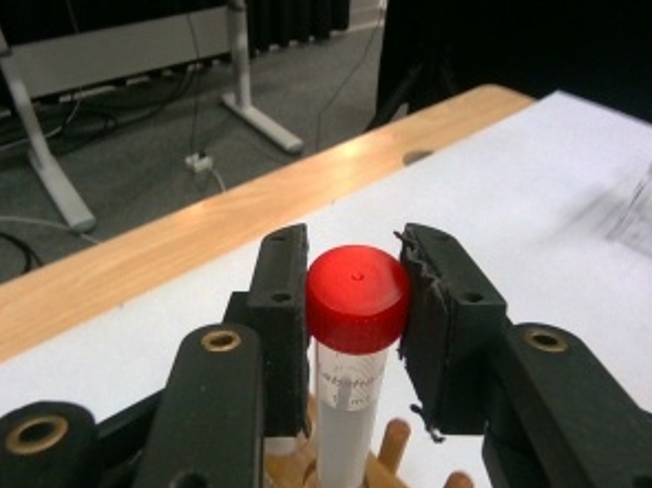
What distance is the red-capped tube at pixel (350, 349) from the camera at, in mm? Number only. 87
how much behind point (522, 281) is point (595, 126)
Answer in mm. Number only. 205
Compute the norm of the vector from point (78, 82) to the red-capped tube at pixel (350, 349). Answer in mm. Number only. 1715
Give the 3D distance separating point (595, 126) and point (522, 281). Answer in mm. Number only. 313
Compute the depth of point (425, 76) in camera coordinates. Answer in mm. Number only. 1578
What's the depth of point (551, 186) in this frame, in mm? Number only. 473
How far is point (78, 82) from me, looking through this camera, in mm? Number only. 1509
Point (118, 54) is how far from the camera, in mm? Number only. 1529
